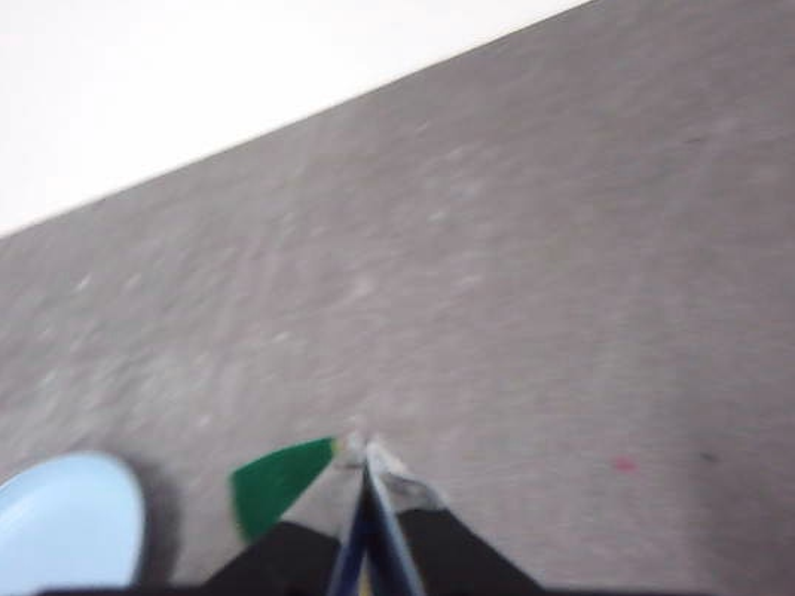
[request] Does the plate seen at column 21, row 540 sit on the left-hand side of the gripper in this picture? Reply YES or NO.
[reply] YES
[request] Along the approach direction, how far must the gripper still advance to reach the plate seen at column 21, row 540?
[reply] About 0.273 m, forward only.
